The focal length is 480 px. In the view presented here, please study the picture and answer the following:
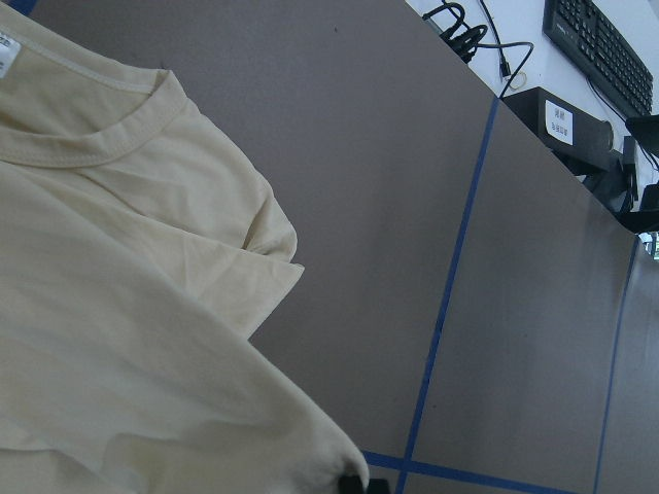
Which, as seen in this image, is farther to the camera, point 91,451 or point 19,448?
point 19,448

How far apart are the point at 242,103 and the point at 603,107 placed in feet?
2.86

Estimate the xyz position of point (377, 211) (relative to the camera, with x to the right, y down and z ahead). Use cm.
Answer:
(4.2, -3.4, 42.1)

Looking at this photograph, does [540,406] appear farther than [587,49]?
No

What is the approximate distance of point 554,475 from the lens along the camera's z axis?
595 millimetres

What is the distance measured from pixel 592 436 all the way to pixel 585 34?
0.70 meters

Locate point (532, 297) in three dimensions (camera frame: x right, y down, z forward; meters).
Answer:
(0.243, 0.058, 0.575)

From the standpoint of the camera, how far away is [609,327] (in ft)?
2.31

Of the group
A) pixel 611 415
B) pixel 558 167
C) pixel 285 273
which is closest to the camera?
pixel 285 273

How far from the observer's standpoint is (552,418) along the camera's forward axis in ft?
1.95

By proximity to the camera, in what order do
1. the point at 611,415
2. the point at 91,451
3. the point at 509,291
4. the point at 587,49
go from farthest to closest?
the point at 587,49 > the point at 611,415 > the point at 509,291 > the point at 91,451

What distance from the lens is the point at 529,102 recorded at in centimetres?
67.8

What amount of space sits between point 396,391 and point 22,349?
1.005 feet

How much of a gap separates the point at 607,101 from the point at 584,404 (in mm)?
630

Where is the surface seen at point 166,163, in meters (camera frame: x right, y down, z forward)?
(-0.105, -0.055, 0.306)

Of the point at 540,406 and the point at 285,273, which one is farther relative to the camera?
the point at 540,406

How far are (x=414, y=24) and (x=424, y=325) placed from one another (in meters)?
0.29

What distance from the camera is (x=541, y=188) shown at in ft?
1.95

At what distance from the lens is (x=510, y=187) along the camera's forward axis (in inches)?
21.73

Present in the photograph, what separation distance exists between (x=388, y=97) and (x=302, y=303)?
20.5 centimetres

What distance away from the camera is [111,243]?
0.672 feet

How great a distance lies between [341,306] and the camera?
0.39 metres

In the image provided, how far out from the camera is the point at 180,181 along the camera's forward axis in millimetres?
311
